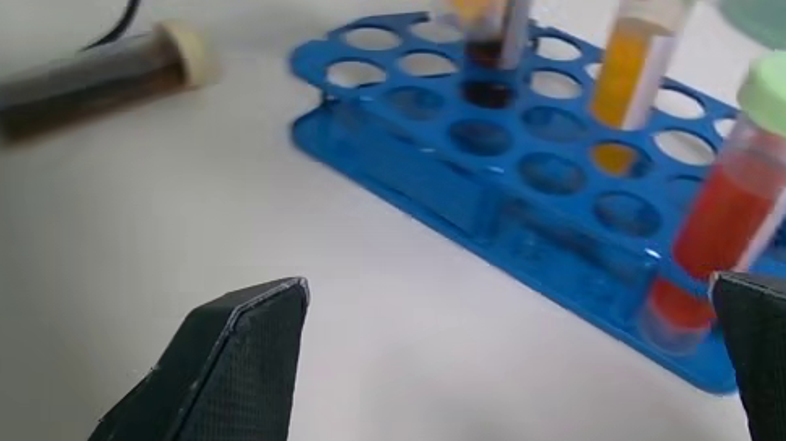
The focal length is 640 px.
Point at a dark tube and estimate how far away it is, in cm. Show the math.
Pixel: (89, 78)
Edge pixels: (70, 59), (88, 118)
Apparent size = sqrt((88 - 70)**2 + (118 - 59)**2) = 62 px
Actual size ~ 2.7 cm
Distance = focal length * actual size / apparent size = 640 * 2.7 / 62 = 27.9 cm
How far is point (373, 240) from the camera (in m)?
0.28
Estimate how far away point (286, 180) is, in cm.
29.9
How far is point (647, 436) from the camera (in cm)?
23.0
